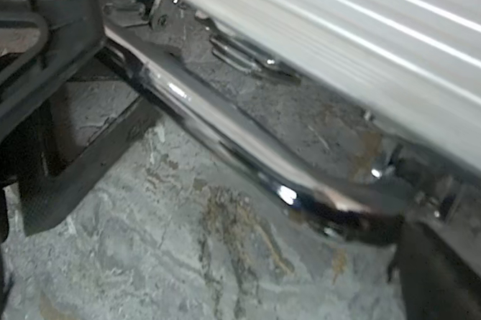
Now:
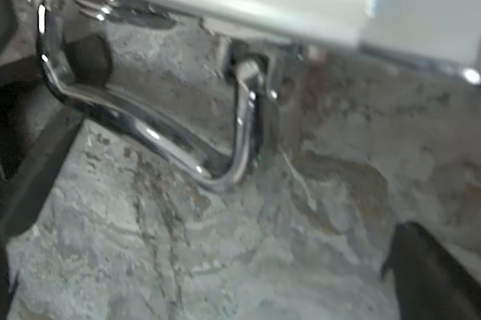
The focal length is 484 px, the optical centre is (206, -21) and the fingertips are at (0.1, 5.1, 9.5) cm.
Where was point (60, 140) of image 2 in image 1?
[117, 151]
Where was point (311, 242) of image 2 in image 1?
out of view
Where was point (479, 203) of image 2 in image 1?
out of view
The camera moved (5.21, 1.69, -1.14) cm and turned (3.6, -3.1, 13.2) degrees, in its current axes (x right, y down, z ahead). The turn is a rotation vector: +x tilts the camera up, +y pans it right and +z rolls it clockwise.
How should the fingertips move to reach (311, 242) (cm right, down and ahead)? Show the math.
Match in image 1: out of view, so can't triangulate
Estimated depth ≈ 12.8 cm
Right of the camera ≈ 2.8 cm
Down from the camera ≈ 6.5 cm
Offset = (right, down, depth) − fingertips = (2.8, 6.5, 12.8) − (0.1, 5.1, 9.5) = (2.7, 1.4, 3.3) cm
If I closed now, would that point be between the fingertips? no
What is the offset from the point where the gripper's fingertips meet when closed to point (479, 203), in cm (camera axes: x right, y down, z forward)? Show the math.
Match in image 1: out of view, so can't triangulate
Estimated depth ≈ 10.6 cm
Right of the camera ≈ 6.0 cm
Down from the camera ≈ 4.6 cm
Offset = (right, down, depth) − fingertips = (6.0, 4.6, 10.6) − (0.1, 5.1, 9.5) = (5.9, -0.5, 1.1) cm
If I closed now, would that point be between the fingertips? no
